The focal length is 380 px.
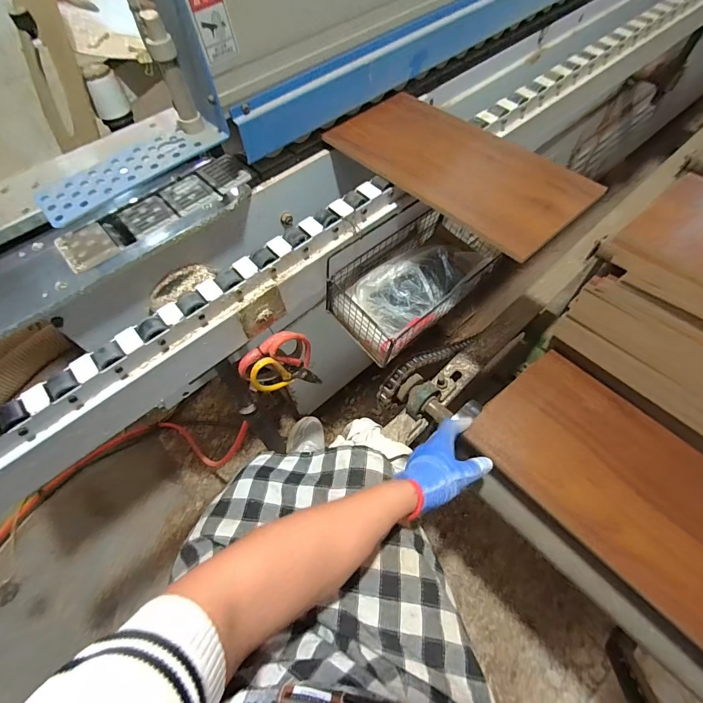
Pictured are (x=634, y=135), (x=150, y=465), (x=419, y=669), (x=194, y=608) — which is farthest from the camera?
(x=634, y=135)

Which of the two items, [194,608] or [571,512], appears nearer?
[194,608]

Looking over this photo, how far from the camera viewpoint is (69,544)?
111.9 cm

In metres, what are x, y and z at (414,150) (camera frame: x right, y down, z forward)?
(0.089, -0.282, 0.529)

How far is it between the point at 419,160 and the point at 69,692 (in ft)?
2.306

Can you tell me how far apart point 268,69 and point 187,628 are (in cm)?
57.0

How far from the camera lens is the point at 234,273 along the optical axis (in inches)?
17.49

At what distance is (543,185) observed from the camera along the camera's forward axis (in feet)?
1.496

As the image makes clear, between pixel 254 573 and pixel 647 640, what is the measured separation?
1.591ft

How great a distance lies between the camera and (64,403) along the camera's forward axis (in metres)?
0.378

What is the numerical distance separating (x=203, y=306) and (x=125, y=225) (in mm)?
195

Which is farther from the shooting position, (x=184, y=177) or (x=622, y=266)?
(x=184, y=177)

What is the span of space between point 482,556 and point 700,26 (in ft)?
5.083

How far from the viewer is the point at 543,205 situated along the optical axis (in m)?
0.443

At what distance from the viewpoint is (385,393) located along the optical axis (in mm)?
634

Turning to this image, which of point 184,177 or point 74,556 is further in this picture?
point 74,556

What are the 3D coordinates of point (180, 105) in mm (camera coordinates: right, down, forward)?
(-212, -307, 470)

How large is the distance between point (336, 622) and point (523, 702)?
35.79 inches

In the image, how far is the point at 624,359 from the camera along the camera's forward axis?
1.733 ft

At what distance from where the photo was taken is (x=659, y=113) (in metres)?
1.858

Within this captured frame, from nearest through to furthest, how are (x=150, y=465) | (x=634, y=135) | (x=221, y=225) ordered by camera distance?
(x=221, y=225)
(x=150, y=465)
(x=634, y=135)

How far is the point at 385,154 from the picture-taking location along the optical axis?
53.3cm

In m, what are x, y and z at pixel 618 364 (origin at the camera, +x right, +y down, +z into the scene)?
(0.379, 0.018, 0.535)
